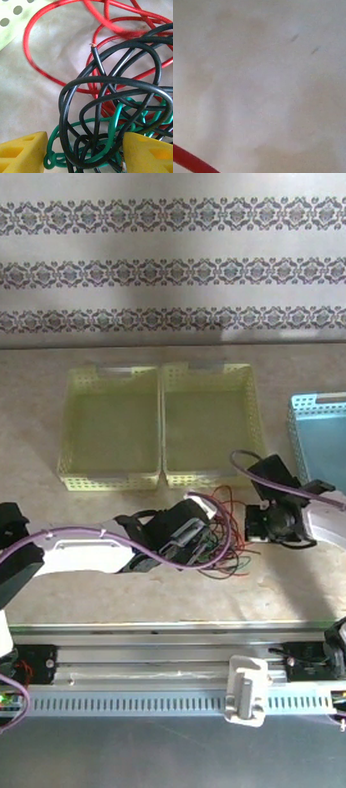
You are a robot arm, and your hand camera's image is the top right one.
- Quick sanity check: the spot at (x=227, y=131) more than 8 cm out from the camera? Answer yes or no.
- yes
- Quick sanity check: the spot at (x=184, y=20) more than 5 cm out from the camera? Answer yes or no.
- yes
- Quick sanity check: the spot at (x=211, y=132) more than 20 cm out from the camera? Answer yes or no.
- no
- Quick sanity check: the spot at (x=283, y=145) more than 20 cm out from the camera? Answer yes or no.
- no
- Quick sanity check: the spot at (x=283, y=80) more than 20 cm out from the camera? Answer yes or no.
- no
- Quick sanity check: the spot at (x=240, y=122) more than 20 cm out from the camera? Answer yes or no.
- no
